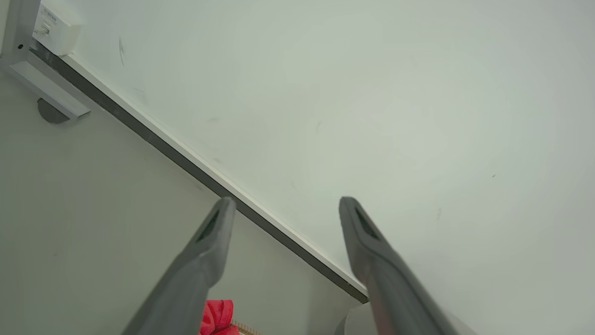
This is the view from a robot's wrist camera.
Of the two, the surface at [110, 191] and the surface at [418, 192], which one is farther back? Answer in a sentence. The surface at [418, 192] is further away.
Work out how far the surface at [557, 254] is from the surface at [424, 149]. (Unit: m) Tell me briefly. About 0.574 m apart.
Is the surface at [315, 327] less than 0.38 m out from the lens? (yes/no) No.
Camera-to-surface at [557, 254] range in m? Answer in a sentence. The depth is 0.780 m.
please estimate depth for the surface at [526, 245]
(Unit: m) Tell me briefly. Looks like 0.774 m.
